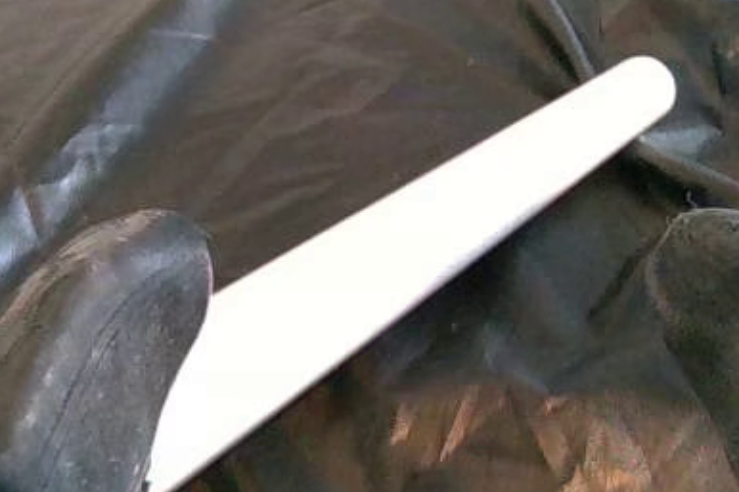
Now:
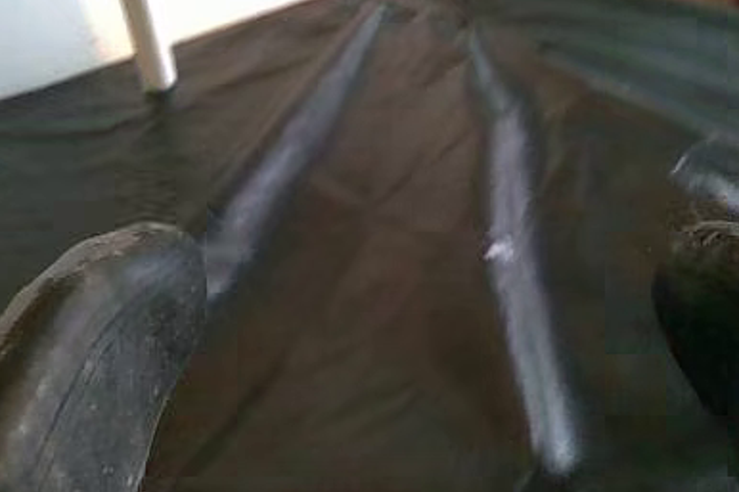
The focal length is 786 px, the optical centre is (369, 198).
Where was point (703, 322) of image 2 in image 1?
on the gripper
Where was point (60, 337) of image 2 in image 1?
on the gripper
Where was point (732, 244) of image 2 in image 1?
on the gripper
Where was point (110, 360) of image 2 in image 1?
on the gripper
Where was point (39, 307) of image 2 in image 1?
on the gripper
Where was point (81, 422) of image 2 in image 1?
on the gripper
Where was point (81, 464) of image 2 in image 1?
on the gripper
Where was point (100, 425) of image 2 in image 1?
on the gripper
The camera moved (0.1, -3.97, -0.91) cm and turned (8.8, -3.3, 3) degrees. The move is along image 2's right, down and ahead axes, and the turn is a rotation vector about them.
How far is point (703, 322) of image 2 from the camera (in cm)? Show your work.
In image 1: it moves with the camera, so can't triangulate
Depth ≈ 9.0 cm
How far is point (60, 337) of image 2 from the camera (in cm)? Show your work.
In image 1: it moves with the camera, so can't triangulate
Depth ≈ 6.8 cm
